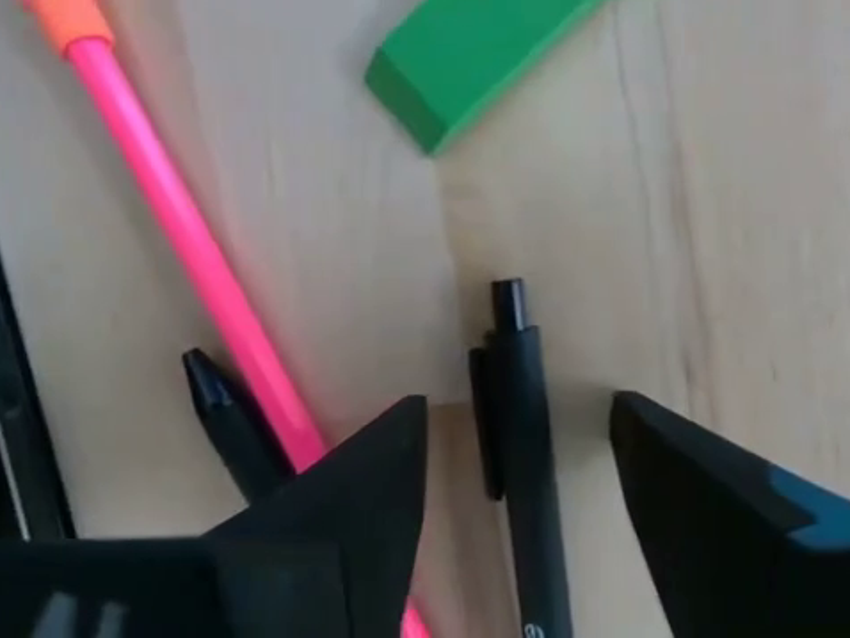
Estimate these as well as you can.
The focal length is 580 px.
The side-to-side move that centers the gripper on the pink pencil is 6 centimetres to the left.
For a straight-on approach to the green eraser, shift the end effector 1 centimetre to the left and 6 centimetres up.
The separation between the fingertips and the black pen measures 1 centimetre.
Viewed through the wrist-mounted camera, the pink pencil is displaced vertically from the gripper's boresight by 4 centimetres up.
